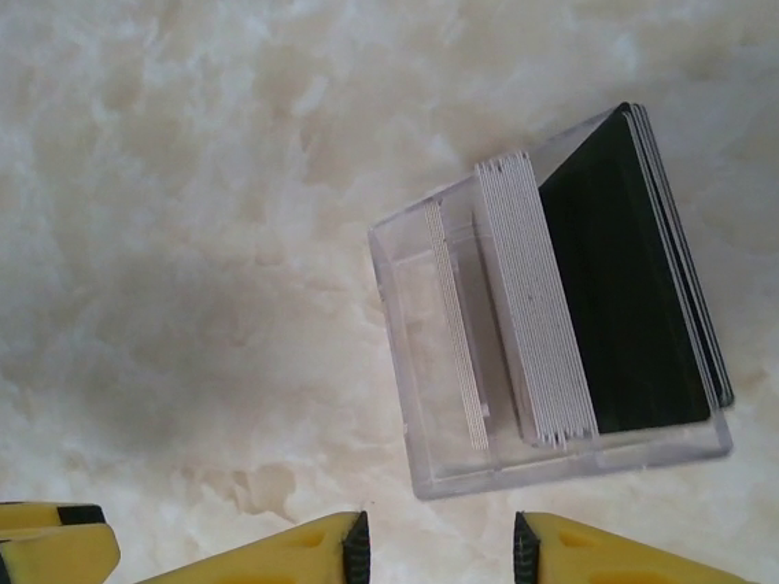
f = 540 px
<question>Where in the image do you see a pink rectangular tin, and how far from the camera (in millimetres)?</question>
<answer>I can't spot any pink rectangular tin.</answer>
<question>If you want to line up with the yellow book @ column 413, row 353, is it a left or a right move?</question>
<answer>I don't see any yellow book in this image.</answer>
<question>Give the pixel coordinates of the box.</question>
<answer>column 549, row 315</answer>
